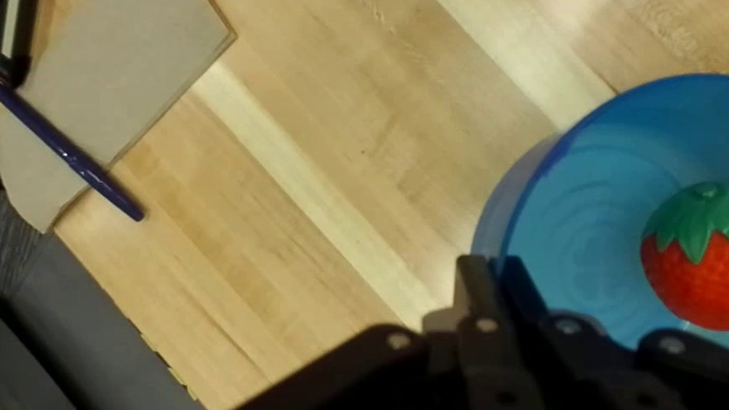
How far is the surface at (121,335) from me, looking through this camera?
The surface at (121,335) sits about 163.5 centimeters away.
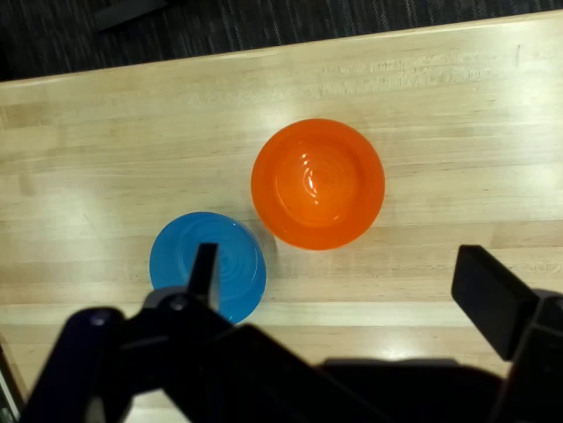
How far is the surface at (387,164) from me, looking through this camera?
The surface at (387,164) sits about 42.5 centimeters away.
